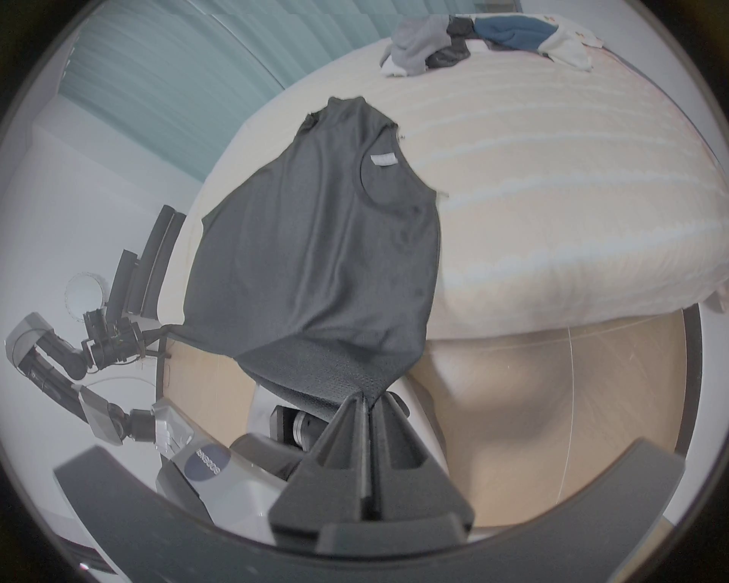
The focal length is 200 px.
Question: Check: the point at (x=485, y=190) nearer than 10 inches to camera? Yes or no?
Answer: Yes.

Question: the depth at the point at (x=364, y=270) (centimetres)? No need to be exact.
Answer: Maybe 19 centimetres.

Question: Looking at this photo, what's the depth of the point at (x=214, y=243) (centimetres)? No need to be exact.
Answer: The depth is 41 centimetres.

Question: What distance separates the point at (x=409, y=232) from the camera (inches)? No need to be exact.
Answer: 7 inches from the camera.

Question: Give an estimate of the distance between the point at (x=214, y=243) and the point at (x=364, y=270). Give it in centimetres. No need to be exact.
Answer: roughly 44 centimetres

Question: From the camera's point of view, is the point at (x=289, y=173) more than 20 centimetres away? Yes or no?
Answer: Yes.

